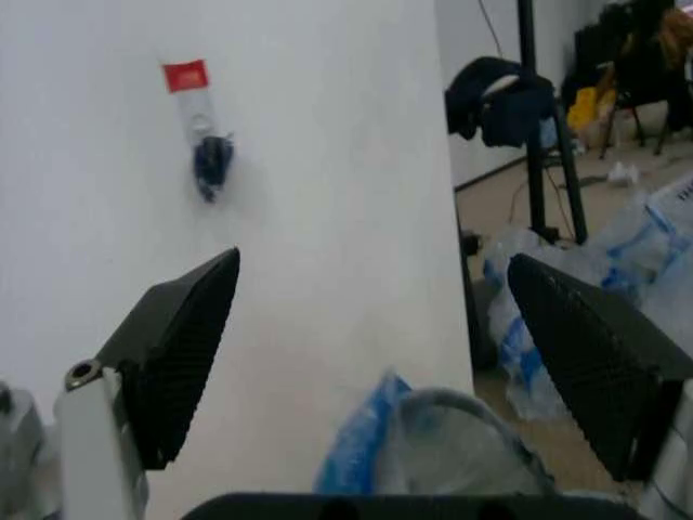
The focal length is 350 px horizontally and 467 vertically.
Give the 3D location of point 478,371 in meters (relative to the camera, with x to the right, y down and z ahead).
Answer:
(0.411, 0.249, 1.080)

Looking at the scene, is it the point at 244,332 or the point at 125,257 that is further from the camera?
the point at 244,332

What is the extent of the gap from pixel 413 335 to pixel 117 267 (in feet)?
1.663

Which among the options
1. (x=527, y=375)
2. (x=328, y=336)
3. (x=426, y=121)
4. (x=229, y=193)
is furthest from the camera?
(x=527, y=375)

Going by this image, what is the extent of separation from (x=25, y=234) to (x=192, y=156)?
0.569 ft

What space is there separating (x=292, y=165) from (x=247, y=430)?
291 mm

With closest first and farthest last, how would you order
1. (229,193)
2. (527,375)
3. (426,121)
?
1. (229,193)
2. (426,121)
3. (527,375)

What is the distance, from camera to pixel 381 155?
0.632 metres

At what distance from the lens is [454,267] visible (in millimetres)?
777

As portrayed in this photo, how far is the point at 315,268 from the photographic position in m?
0.552

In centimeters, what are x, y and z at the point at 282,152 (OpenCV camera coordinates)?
(-9.0, -12.0, 51.0)

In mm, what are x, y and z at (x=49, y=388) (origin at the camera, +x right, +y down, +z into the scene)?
(-302, 96, 357)

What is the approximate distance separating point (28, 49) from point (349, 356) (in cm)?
49.1

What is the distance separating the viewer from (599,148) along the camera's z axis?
11.786 feet

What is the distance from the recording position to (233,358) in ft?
1.555

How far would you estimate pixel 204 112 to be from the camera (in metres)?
0.441

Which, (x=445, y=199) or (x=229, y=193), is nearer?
(x=229, y=193)

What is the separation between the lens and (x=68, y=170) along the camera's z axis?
1.185 feet

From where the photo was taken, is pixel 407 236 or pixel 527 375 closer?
pixel 407 236

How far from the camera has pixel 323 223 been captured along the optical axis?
559 mm

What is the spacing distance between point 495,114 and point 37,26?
3.461 feet

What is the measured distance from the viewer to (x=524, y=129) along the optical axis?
1.080 m

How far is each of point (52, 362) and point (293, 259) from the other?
0.293 m
